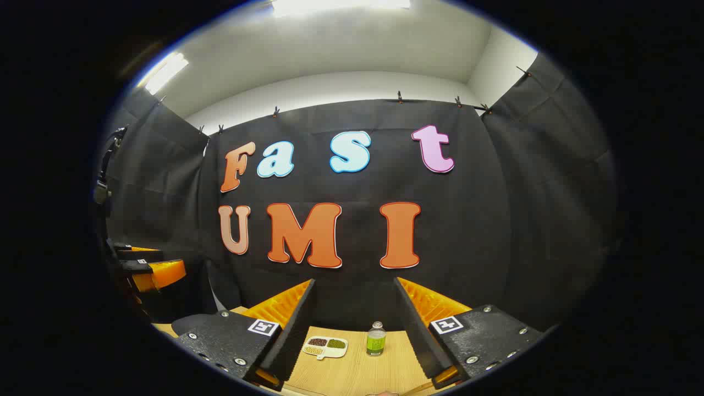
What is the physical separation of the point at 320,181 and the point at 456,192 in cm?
59.8

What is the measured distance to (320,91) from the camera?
1.296m

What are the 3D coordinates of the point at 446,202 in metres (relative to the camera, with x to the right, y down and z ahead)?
(0.390, 0.004, 0.662)

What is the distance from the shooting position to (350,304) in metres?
0.628

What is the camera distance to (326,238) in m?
0.696

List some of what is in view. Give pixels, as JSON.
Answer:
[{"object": "divided dish", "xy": [325, 347]}, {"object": "wooden table", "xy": [358, 369]}, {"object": "small green bottle", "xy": [375, 339]}]

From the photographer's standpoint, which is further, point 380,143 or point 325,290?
point 380,143

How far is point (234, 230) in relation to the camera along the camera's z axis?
74.5 centimetres

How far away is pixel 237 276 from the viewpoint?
70.5cm

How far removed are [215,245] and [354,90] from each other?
1692 millimetres

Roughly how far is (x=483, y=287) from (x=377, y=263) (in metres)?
0.532

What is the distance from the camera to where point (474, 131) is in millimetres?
717

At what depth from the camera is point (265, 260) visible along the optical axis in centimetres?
70.7

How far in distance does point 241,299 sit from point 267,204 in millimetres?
644

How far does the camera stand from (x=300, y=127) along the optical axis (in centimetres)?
83.0

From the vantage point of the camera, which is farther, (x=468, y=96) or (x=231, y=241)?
(x=468, y=96)

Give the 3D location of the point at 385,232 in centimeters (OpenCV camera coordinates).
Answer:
(12.6, 13.9, 67.2)

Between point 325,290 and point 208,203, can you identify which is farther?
point 208,203
